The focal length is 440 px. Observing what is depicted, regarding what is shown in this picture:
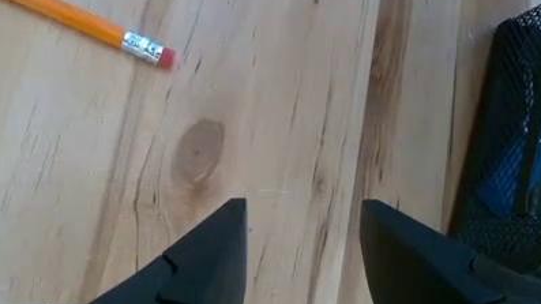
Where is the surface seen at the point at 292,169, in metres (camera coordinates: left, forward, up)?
(-0.009, 0.177, -0.007)

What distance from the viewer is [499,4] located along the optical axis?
0.225 meters

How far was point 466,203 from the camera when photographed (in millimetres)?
198

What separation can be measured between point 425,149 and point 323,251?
0.067 m

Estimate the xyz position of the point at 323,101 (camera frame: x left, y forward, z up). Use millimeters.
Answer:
(-22, 186, 21)

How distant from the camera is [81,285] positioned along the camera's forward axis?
0.148 meters

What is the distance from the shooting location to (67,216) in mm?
150

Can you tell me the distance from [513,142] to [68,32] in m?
0.191

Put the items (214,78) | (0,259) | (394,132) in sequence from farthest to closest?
(394,132) > (214,78) > (0,259)

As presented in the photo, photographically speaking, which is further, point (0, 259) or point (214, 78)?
point (214, 78)

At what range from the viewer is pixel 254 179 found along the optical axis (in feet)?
0.563

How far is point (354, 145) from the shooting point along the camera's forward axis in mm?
187

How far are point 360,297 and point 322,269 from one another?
0.020 meters

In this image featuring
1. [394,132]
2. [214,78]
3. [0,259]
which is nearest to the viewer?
[0,259]

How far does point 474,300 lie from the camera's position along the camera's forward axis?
61 millimetres

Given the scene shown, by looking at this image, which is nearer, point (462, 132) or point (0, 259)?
point (0, 259)

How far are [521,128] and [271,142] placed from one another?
0.115 metres

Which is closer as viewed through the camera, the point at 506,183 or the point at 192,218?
the point at 192,218

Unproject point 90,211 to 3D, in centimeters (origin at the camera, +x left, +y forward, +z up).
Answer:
(6.2, 15.2, -2.1)

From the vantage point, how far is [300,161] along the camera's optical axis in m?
0.178

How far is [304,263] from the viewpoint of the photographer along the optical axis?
173 millimetres

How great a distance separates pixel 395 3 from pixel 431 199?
0.092 meters

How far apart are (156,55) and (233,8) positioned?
0.039 m
